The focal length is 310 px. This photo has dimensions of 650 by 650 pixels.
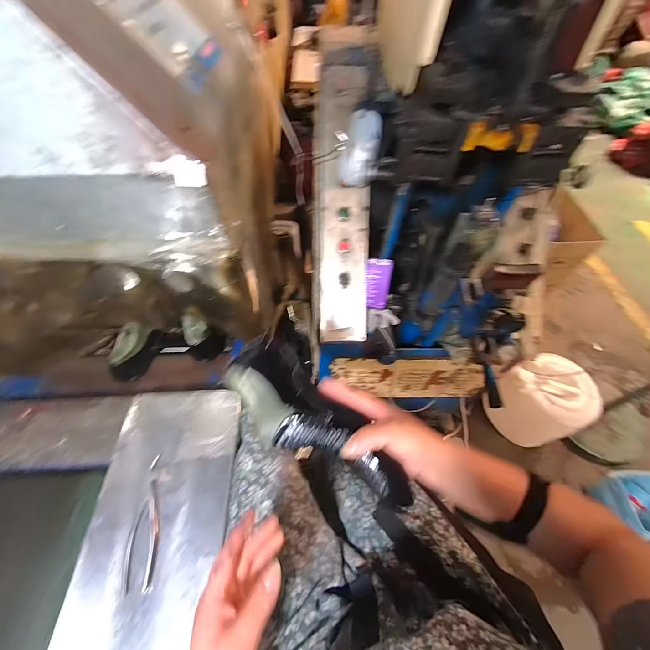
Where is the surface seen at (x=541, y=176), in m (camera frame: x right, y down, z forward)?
(0.476, -0.326, 0.678)

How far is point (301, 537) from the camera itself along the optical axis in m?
0.481

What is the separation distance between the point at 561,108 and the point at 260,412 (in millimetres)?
763

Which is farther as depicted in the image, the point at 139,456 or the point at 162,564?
the point at 139,456

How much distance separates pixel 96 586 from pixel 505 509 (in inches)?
22.96

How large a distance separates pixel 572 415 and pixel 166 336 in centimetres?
139.5

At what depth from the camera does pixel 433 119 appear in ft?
1.834

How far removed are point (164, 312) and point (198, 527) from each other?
0.449 m

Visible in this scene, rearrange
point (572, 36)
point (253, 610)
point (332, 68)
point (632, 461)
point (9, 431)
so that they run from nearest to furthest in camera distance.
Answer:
1. point (253, 610)
2. point (572, 36)
3. point (9, 431)
4. point (332, 68)
5. point (632, 461)

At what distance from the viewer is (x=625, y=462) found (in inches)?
51.37

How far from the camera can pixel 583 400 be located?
1166 mm

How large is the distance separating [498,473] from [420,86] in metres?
0.674

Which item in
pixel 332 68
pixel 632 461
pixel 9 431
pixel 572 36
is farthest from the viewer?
pixel 632 461

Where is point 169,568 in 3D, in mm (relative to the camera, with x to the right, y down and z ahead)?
(-242, 378, 479)

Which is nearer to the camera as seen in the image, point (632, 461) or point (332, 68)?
point (332, 68)

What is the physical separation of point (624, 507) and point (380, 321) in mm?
1172

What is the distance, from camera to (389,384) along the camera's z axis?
1074 mm

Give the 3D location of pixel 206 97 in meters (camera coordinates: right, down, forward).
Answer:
(-0.167, -0.320, 0.435)

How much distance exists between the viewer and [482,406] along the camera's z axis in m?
1.432

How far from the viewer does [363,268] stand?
875 millimetres

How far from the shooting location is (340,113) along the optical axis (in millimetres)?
850

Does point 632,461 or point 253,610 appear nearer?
point 253,610

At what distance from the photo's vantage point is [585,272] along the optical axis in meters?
1.851
